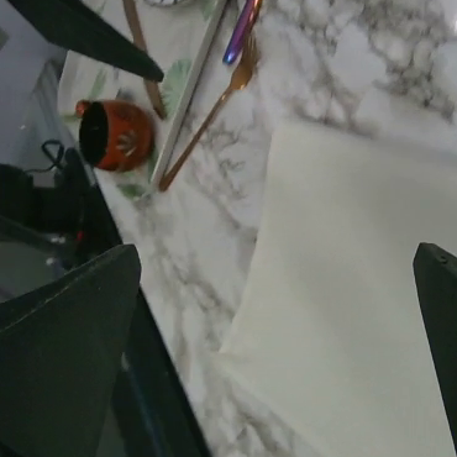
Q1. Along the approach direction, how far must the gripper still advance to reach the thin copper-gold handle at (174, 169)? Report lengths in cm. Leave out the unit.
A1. 28.2

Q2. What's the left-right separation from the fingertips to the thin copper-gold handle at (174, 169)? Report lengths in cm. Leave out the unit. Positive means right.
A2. -12.4

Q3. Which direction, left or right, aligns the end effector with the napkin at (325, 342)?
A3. right

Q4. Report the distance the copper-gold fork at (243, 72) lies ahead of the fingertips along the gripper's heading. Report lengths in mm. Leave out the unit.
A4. 307

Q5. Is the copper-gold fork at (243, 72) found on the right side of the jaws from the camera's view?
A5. no

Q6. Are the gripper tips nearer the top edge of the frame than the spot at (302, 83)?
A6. no

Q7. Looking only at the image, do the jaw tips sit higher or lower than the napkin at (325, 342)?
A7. higher

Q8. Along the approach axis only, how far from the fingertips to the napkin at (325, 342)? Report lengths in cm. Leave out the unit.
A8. 7.4

